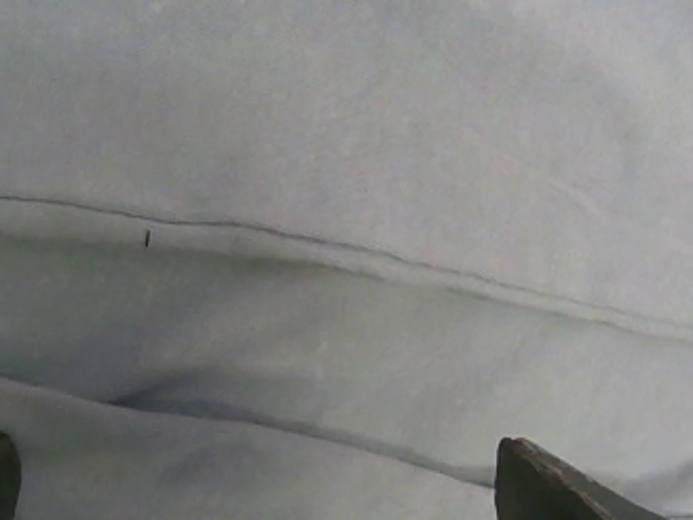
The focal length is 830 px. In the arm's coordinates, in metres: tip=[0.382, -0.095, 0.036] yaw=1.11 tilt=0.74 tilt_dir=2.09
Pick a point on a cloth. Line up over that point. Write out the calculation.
Cloth: pixel (258, 157)
Spot straight below the gripper: (202, 409)
Offset right in the image: about 0.012 m
Offset up in the image: about 0.051 m
Image right, in the arm's axes = (cos(yaw), sin(yaw)) = (cos(1.11), sin(1.11)) = (0.445, 0.896)
Image up, in the arm's axes = (-sin(yaw), cos(yaw)) = (-0.896, 0.445)
Move = offset right * image right + offset up * image up = 0.012 * (0.445, 0.896) + 0.051 * (-0.896, 0.445) = (-0.040, 0.033) m
New position = tip + move = (0.382, -0.095) + (-0.040, 0.033) = (0.342, -0.062) m
Distance to move = sqrt((-0.040)^2 + 0.033^2) = 0.052 m
Lined up to begin with (within 0.02 m)? 0.052 >= 0.02, so no
